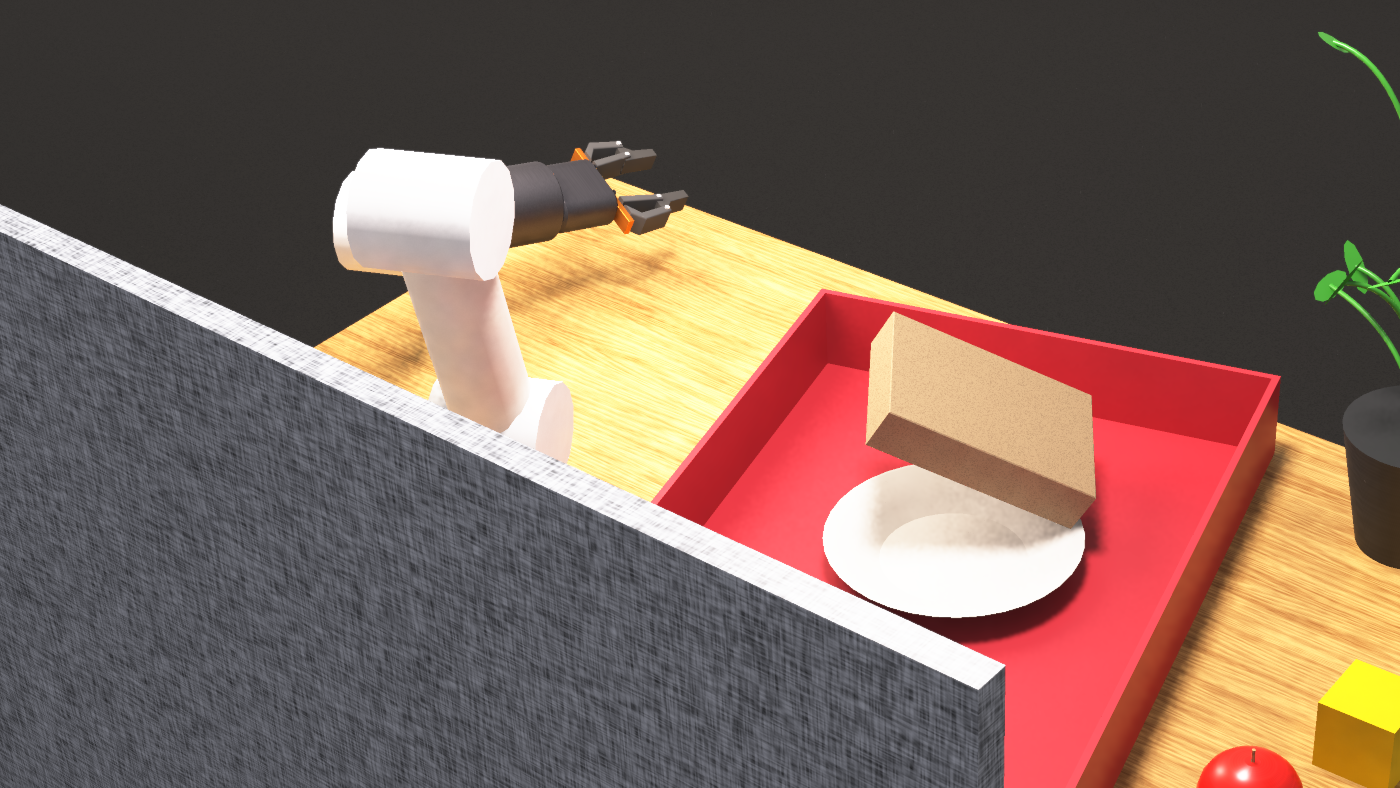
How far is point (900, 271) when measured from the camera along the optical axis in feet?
12.24

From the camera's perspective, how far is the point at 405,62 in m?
4.41

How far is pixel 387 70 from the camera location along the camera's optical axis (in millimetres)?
4390

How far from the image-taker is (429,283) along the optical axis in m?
1.83

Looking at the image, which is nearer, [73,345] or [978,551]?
[73,345]

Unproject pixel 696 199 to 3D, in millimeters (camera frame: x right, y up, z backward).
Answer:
(-5, 302, -3947)

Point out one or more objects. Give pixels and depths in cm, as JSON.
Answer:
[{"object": "box", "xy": [981, 421], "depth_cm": 194.9}]

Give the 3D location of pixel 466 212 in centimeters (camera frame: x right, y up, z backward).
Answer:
(-16.3, 12.6, -177.3)

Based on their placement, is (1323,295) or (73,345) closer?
(73,345)

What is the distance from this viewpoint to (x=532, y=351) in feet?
7.47

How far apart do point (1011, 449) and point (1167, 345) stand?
163.8 centimetres

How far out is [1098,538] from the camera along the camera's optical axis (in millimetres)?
1995

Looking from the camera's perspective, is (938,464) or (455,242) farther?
(938,464)

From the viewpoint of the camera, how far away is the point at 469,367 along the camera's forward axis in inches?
74.91

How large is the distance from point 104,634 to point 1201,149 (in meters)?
2.70

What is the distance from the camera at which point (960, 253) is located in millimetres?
3764

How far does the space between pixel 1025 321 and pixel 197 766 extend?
216.0 cm

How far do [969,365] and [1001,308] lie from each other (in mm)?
1657
